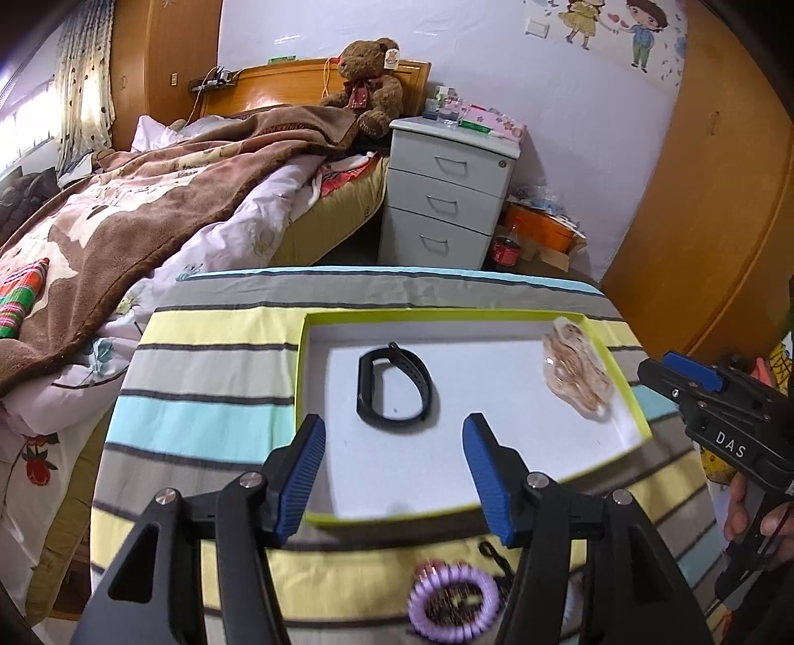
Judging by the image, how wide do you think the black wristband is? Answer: Roughly 5.3 cm.
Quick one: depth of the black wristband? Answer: Looks like 23.0 cm.
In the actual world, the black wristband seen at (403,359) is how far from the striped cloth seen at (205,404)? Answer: Estimated: 15.8 cm.
